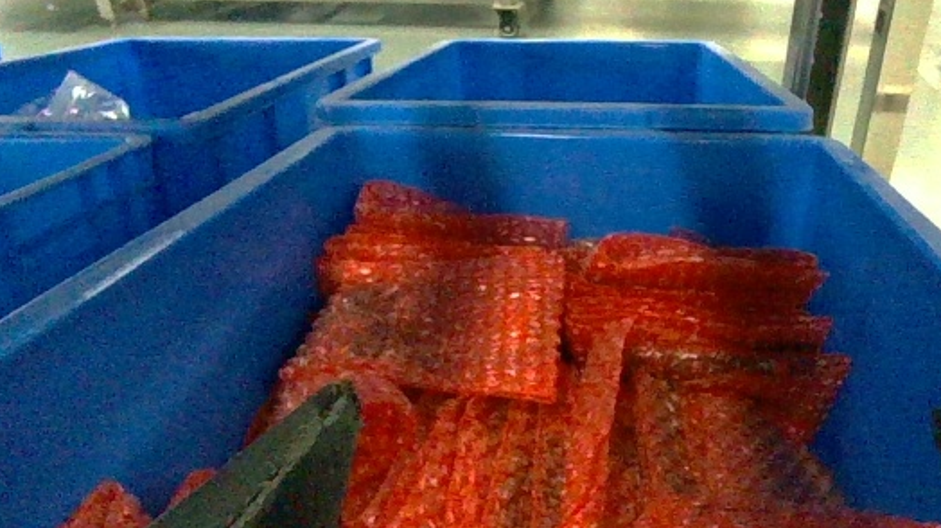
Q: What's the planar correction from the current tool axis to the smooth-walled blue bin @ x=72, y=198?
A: Left: 30.4 centimeters, down: 11.5 centimeters
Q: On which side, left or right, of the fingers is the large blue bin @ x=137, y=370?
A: Left
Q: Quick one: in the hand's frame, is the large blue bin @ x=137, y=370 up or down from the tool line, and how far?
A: Down: 11.6 centimeters
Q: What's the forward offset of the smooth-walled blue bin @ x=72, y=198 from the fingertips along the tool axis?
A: Approximately 28.8 centimeters
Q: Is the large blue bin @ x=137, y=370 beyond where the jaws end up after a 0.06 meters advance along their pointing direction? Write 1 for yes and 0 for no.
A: 1
